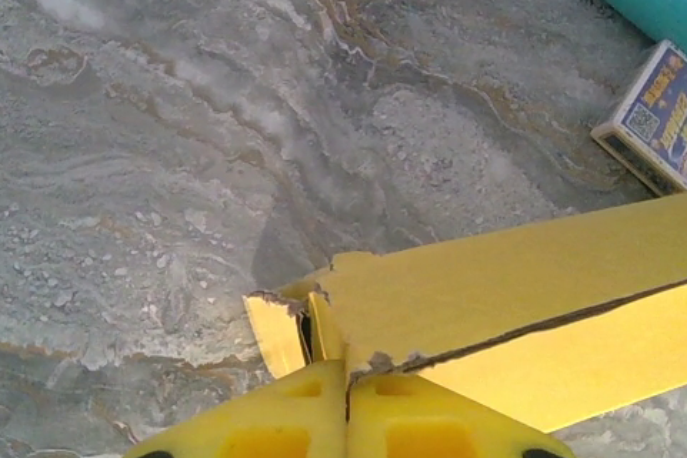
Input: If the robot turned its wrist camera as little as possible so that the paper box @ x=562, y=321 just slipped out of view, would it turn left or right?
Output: Left
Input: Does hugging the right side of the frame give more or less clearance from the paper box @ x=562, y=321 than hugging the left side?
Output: Less
